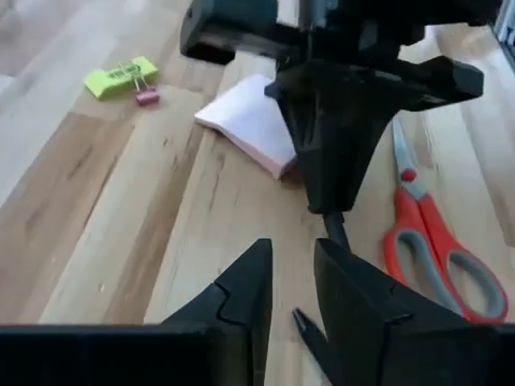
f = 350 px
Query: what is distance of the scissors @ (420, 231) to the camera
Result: 21.8 cm
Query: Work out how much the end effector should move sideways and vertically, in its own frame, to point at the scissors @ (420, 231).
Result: right 8.6 cm; down 4.0 cm
